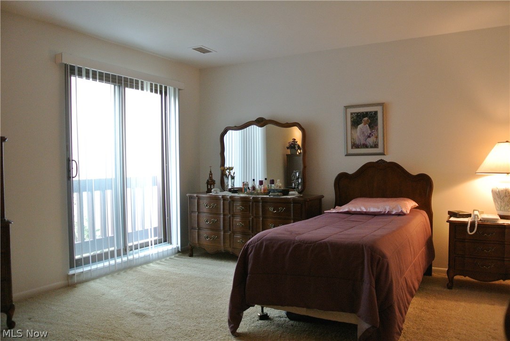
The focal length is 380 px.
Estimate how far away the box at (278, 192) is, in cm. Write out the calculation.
Opposite edges: (268, 191), (289, 191)
True size: about 23.8 cm
Apparent size = 289 - 268 = 21 px
Distance from the camera = focal length * true size / apparent size = 380 * 23.8 / 21 = 430.7 cm
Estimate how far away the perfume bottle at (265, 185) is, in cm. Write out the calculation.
Opposite edges: (264, 178), (265, 194)
True size: about 19.1 cm
Apparent size = sqrt((265 - 264)^2 + (194 - 178)^2) = 16 px
Distance from the camera = focal length * true size / apparent size = 380 * 19.1 / 16 = 453.6 cm
